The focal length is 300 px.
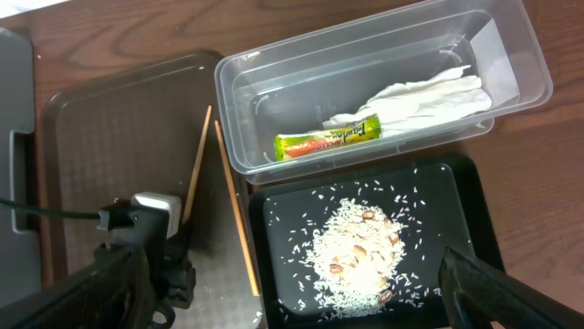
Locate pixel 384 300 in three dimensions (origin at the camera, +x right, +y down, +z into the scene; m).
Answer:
(0.115, 0.165, 0.356)

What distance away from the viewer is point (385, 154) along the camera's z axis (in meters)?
0.38

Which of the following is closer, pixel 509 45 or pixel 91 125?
pixel 509 45

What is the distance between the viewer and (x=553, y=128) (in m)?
0.36

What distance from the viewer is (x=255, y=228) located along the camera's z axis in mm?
388

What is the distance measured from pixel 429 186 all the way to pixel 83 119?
0.51m

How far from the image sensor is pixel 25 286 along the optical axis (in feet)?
1.32

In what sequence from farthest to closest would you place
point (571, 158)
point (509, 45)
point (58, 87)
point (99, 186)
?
point (58, 87), point (99, 186), point (571, 158), point (509, 45)

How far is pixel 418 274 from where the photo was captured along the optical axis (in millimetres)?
356

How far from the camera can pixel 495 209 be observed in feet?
1.17

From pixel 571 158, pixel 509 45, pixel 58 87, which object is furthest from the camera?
pixel 58 87

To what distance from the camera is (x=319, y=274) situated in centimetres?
37.1

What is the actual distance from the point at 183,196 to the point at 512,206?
1.381 feet

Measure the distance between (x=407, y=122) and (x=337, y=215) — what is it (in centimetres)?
14.5

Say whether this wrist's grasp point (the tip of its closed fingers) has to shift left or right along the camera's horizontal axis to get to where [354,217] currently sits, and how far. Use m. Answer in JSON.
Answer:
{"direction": "right", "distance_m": 0.083}

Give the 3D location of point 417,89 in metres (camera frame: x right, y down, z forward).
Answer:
(0.159, -0.092, 0.366)

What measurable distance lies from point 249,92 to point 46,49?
0.36 m

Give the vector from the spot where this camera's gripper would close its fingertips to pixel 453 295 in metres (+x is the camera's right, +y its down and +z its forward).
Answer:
(0.049, 0.005, -0.007)

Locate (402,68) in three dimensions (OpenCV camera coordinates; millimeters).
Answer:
(151, -125, 392)

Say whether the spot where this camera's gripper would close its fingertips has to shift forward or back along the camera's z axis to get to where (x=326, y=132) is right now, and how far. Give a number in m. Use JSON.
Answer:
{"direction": "forward", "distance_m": 0.270}

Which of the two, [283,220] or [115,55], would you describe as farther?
[115,55]

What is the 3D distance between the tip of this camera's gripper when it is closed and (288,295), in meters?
0.31

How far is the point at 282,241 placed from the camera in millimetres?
385

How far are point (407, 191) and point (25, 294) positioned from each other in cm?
53.0

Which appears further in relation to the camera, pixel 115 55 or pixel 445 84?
pixel 115 55

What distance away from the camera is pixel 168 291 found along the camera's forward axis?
302 mm

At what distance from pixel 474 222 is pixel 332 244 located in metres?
0.17
